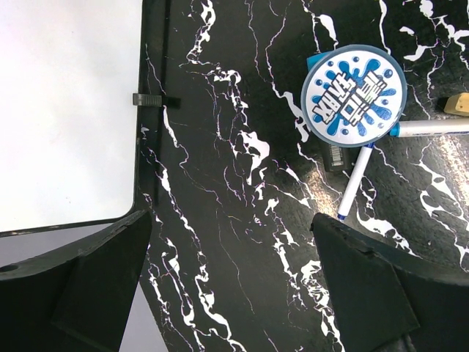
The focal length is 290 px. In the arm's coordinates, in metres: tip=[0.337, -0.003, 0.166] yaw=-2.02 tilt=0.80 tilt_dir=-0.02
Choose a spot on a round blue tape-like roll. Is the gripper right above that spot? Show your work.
Round blue tape-like roll: pixel (354, 93)
Where the gripper would land: (294, 176)
Gap right in the picture ≈ 0.053 m
Gap up in the picture ≈ 0.069 m
Picture right, in the arm's axes = (cos(yaw), sin(yaw)) = (cos(-2.02), sin(-2.02)) = (-0.434, -0.901)
Picture up, in the arm's axes = (-sin(yaw), cos(yaw)) = (0.901, -0.434)
Move = gap right * picture right + gap up * picture up = 0.053 * (-0.434, -0.901) + 0.069 * (0.901, -0.434) = (0.039, -0.078) m
Goal = tip + move = (0.337, -0.003) + (0.039, -0.078) = (0.376, -0.081) m
Distance to move = sqrt(0.039^2 + (-0.078)^2) = 0.087 m
Lined up (within 0.02 m)? 0.087 >= 0.02, so no
